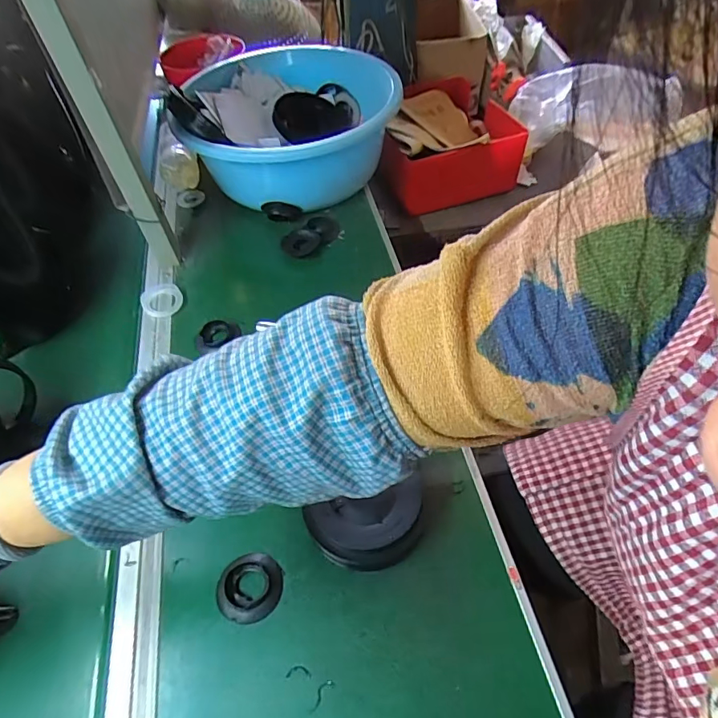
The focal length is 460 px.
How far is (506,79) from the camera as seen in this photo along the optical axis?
4.049 ft

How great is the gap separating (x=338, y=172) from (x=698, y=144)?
0.621 meters

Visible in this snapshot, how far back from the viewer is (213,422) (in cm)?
26.3

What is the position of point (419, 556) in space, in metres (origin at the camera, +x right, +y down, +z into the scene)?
(0.058, 0.189, 0.438)

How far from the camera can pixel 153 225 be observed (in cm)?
66.9

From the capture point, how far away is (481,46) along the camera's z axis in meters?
1.107

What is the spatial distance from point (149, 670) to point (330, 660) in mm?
160

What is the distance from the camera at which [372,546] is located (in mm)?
409

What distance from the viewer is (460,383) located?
221mm

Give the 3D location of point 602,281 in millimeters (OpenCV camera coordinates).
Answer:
(98, -31, 187)

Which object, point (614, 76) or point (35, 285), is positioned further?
point (614, 76)

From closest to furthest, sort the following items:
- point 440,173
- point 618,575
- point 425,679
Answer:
point 425,679, point 618,575, point 440,173

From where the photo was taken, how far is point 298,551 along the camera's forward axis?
45.7 centimetres

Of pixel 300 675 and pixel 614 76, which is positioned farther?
pixel 614 76

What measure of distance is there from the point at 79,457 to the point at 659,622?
1.172 feet

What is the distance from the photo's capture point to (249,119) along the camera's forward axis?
83.1cm

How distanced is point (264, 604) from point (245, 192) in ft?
1.940

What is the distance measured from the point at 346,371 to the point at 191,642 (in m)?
0.337

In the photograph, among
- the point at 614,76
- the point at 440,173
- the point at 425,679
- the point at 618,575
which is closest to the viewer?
the point at 425,679

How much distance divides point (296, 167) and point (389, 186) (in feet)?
0.796

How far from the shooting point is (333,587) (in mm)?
432

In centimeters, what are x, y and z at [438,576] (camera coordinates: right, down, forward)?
(7.5, 20.5, 42.9)

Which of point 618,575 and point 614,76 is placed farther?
point 614,76
